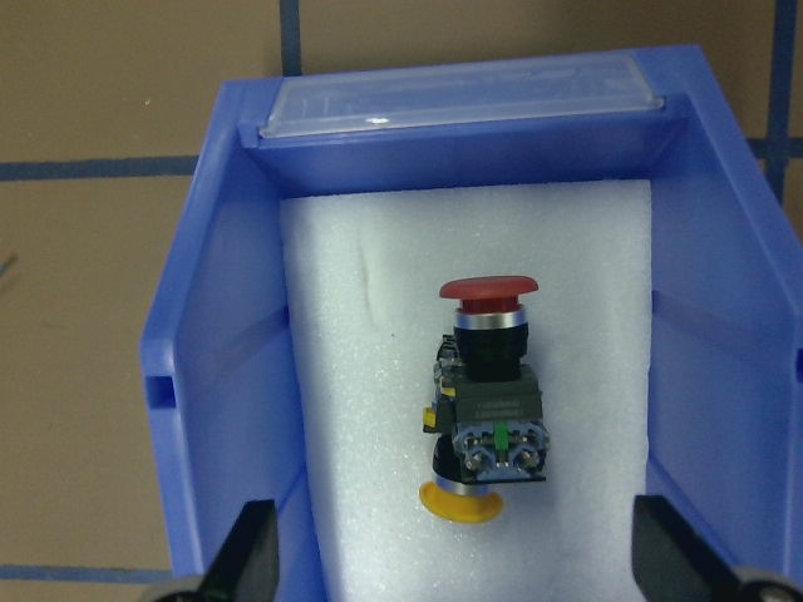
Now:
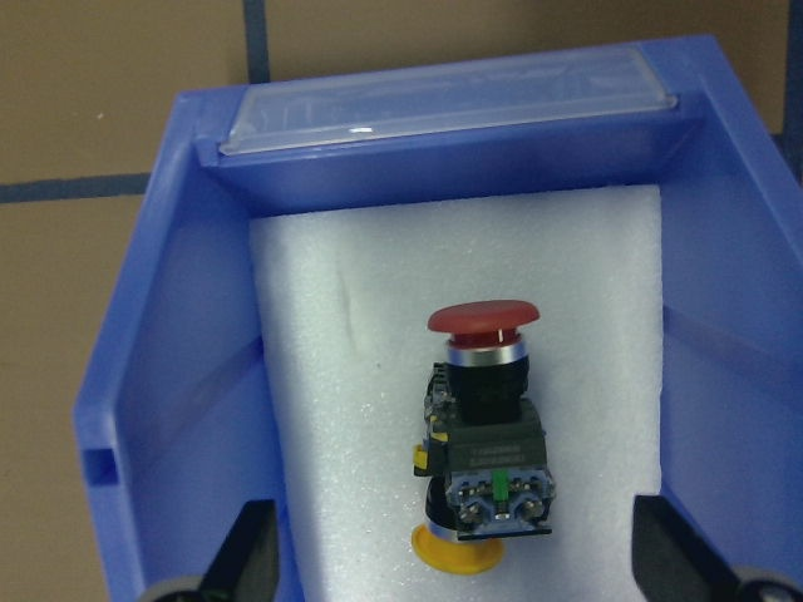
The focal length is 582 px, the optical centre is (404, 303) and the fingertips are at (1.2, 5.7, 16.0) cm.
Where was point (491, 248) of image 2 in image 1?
[497, 232]
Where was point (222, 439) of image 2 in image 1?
[253, 392]
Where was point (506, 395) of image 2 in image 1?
[507, 356]
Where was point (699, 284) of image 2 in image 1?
[681, 267]
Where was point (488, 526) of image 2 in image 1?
[490, 473]
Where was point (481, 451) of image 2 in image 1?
[485, 405]
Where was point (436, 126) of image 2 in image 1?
[449, 118]
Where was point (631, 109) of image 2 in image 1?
[624, 109]
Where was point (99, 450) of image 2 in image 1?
[161, 378]
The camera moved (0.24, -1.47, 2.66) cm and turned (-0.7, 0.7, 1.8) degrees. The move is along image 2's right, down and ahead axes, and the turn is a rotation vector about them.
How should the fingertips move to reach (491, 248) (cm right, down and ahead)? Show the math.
Match in image 1: (497, 232)
Lens distortion: small
Without the rotation = (497, 232) rotated by (0.7, -0.7, -1.8) degrees = (487, 222)
Shift in y = 222 − 248 = -26 px
Pixels from centre = 222 − 303 = -81 px
Depth = (focal length × move down − pixels from centre × move ahead) / shift = (582 × (-1.47) − (-81) × 2.66) / (-26) = (-855.54 − (-215.46)) / (-26) = -640.08 / (-26) = 24.6 cm
Right of the camera = (x − centre x) × depth / focal length = (491 − 404) × 24.6 / 582 = 3.7 cm
Down from the camera = (y − centre y) × depth / focal length = (248 − 303) × 24.6 / 582 = -2.3 cm
From the fingertips = (right, down, depth) − fingertips = (3.7, -2.3, 24.6) − (1.2, 5.7, 16.0) = (2.5, -8.0, 8.6) cm
Between the fingers? no
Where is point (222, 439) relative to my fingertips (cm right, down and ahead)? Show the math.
Match in image 1: (253, 392)
Lens distortion: small
Without the rotation = (253, 392) rotated by (0.7, -0.7, -1.8) degrees = (248, 390)
Shift in y = 390 − 439 = -49 px
Pixels from centre = 390 − 303 = 87 px
Depth = (focal length × move down − pixels from centre × move ahead) / shift = (582 × (-1.47) − 87 × 2.66) / (-49) = (-855.54 − 231.42) / (-49) = -1086.96 / (-49) = 22.2 cm
Right of the camera = (x − centre x) × depth / focal length = (222 − 404) × 22.2 / 582 = -6.9 cm
Down from the camera = (y − centre y) × depth / focal length = (439 − 303) × 22.2 / 582 = 5.2 cm
From the fingertips = (right, down, depth) − fingertips = (-6.9, 5.2, 22.2) − (1.2, 5.7, 16.0) = (-8.1, -0.5, 6.2) cm
Between the fingers? no
